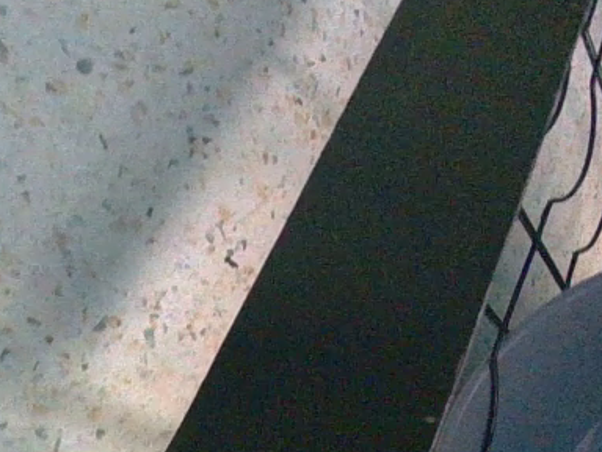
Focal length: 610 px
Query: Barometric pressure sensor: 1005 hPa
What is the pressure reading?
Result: 1005 hPa
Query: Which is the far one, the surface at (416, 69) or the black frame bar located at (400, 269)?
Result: Comparing the black frame bar located at (400, 269) and the surface at (416, 69), the more distant object is the surface at (416, 69).
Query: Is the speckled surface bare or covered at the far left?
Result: Bare
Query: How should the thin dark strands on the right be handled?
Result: Move around them gently so they don't snag or get pulled.
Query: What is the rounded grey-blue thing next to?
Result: It is next to the lower end of the wide black bar, on its right.
